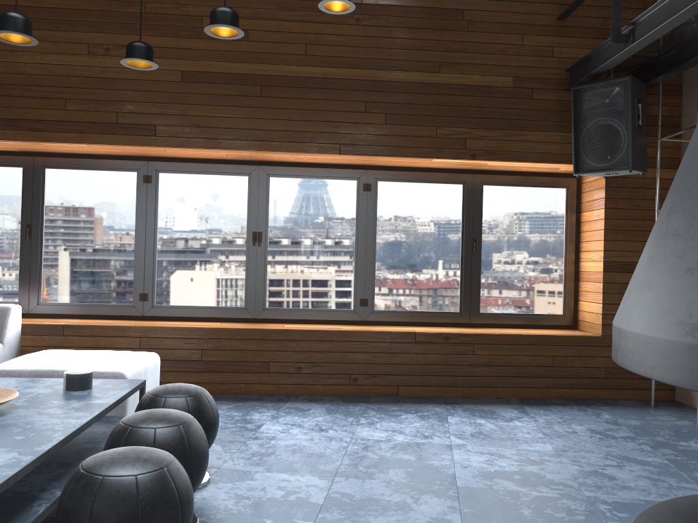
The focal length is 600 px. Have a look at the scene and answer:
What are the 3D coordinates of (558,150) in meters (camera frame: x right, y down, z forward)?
(1.75, -0.92, 5.04)

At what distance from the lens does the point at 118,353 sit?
3.86m

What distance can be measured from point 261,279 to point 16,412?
117 inches

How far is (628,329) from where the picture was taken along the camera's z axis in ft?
4.22

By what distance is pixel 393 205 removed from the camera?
5.42 meters

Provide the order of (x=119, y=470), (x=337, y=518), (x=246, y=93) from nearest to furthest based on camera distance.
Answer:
1. (x=119, y=470)
2. (x=337, y=518)
3. (x=246, y=93)

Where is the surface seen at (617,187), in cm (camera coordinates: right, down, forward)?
(225, -61, 508)

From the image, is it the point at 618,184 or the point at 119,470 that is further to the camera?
the point at 618,184

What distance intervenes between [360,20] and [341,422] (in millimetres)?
3178

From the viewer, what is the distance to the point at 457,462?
330cm

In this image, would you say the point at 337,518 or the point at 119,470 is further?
the point at 337,518

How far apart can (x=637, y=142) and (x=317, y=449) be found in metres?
3.20

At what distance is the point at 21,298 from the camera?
5.16 meters

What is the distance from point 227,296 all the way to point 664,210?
4.34 metres

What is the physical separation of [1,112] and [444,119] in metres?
3.51

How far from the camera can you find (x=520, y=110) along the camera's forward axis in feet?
16.5

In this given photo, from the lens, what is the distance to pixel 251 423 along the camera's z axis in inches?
157

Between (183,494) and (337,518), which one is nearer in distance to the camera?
(183,494)

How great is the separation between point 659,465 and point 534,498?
1007 mm

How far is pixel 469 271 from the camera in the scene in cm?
544

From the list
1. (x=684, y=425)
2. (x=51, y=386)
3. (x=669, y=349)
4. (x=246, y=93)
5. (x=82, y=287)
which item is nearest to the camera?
(x=669, y=349)

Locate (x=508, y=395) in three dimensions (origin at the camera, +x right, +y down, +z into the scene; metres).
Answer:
(1.32, 1.12, 5.00)

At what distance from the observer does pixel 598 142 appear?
16.1 ft
